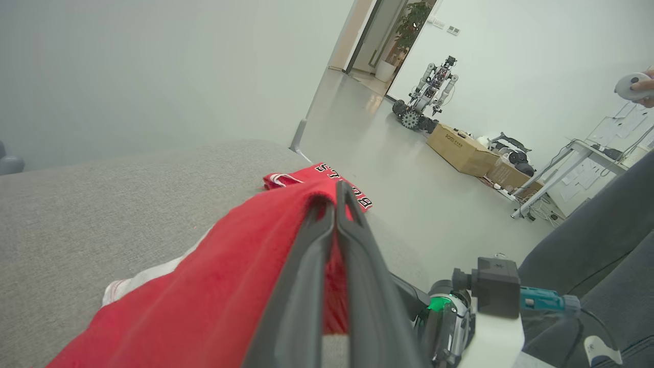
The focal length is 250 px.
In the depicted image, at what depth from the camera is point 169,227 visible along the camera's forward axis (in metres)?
0.323

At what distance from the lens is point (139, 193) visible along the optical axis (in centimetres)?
33.9

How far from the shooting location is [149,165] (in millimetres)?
395

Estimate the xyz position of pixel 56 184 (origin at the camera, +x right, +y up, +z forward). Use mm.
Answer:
(-320, -9, 278)

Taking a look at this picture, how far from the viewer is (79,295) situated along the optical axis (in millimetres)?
210

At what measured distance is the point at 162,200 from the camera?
0.354 metres

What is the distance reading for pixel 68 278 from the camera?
21.5cm

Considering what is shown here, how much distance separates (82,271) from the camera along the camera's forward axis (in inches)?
8.92

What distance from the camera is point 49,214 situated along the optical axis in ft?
0.811

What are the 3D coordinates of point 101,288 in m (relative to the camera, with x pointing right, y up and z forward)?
(-0.213, -0.106, 0.225)

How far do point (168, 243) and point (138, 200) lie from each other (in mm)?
81

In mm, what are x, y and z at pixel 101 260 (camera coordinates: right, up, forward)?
(-229, -86, 244)

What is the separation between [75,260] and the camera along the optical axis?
230 millimetres
